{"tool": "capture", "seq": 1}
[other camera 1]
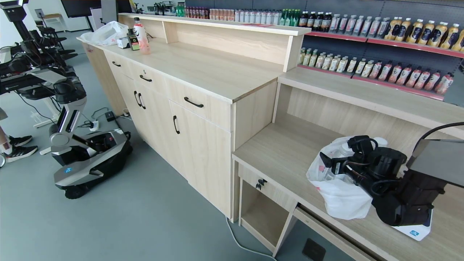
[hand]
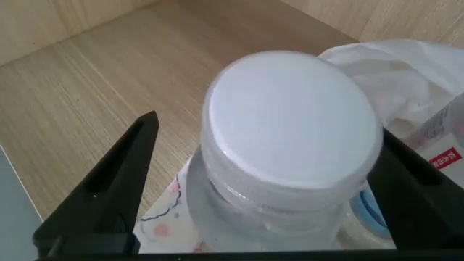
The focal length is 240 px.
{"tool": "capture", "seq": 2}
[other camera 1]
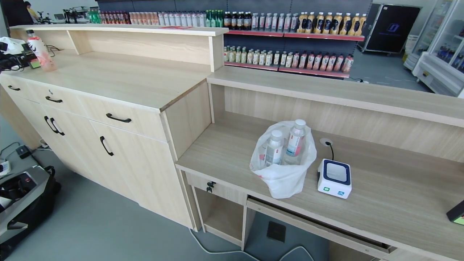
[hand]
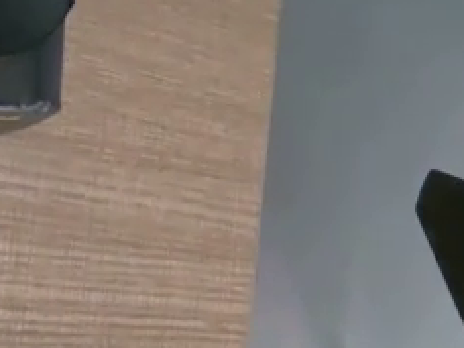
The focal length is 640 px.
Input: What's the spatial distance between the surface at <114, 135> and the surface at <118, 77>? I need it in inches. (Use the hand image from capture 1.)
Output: 3.1 inches
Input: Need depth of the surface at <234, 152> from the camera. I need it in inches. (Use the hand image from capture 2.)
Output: 11.1 inches
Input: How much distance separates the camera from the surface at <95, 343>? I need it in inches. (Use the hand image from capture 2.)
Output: 9.2 inches
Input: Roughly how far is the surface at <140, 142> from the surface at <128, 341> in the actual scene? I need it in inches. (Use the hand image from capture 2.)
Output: 3.1 inches
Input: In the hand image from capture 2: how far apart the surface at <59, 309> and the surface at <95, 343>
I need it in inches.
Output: 0.8 inches
